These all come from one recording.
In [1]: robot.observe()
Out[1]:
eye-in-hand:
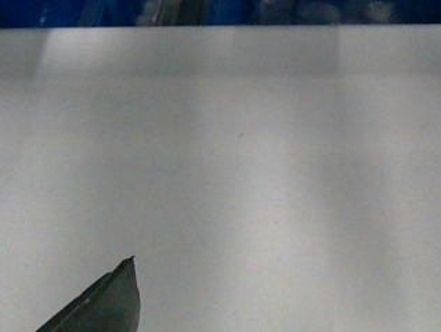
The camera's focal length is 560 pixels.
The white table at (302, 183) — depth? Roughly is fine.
25 cm
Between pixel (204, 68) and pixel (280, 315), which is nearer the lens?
pixel (280, 315)
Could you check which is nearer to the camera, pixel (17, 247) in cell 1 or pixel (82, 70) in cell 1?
pixel (17, 247) in cell 1
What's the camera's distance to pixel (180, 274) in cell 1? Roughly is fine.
24 cm
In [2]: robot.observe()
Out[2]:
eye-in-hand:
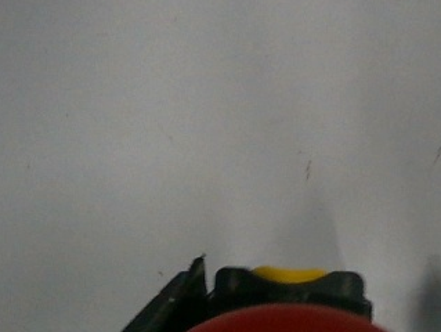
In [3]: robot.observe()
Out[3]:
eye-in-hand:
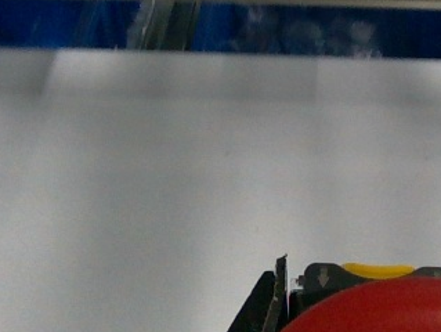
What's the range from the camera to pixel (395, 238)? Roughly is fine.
27 cm
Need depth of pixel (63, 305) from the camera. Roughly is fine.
27 cm
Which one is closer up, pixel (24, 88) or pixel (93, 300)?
pixel (93, 300)
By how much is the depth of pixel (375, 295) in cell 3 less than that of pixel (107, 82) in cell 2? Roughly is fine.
7 cm
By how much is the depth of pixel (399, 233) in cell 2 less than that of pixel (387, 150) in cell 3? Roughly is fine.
18 cm
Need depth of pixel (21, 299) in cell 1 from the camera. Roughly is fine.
25 cm
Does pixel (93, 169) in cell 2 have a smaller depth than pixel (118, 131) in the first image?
yep
